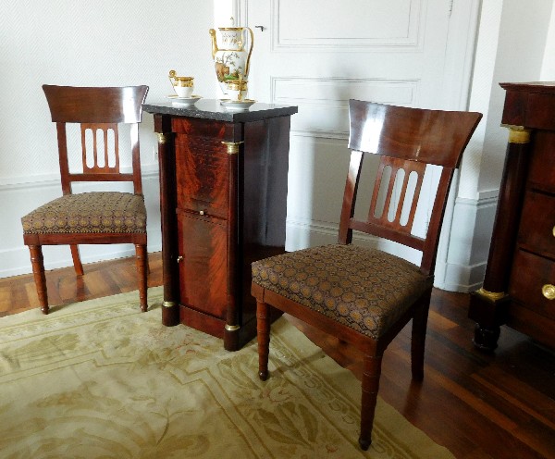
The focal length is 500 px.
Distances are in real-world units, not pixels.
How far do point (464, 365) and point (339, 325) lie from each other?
0.77 meters

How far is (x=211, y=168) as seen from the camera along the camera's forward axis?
1887 mm

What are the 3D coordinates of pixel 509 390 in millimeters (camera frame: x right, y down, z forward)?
(841, 586, 1805)

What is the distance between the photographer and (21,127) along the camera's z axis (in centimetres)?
257

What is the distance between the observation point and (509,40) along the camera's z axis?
2.26 m

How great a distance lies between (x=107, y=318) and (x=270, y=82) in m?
1.56

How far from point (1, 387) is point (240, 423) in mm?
874

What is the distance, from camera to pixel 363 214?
272 cm

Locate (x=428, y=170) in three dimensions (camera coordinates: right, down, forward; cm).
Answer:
(75, -29, 248)

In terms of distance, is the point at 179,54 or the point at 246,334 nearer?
the point at 246,334

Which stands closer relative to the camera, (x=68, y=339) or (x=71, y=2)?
(x=68, y=339)

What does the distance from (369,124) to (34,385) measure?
1.53m

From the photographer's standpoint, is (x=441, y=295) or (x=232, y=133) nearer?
(x=232, y=133)

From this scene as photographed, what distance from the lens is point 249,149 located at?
184 cm

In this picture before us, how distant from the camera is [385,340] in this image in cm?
145

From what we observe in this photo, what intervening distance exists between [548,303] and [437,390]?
1.69 feet

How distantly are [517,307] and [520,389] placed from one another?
307 mm

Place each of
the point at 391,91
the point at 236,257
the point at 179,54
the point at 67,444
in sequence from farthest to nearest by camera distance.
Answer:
the point at 179,54, the point at 391,91, the point at 236,257, the point at 67,444

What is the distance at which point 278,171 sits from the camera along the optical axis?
2.07 m

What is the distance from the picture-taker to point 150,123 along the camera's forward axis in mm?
2906

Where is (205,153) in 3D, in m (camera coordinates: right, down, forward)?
(-0.27, -0.29, 1.89)

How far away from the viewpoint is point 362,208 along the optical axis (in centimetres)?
272

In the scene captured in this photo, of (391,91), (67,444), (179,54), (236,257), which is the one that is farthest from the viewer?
(179,54)
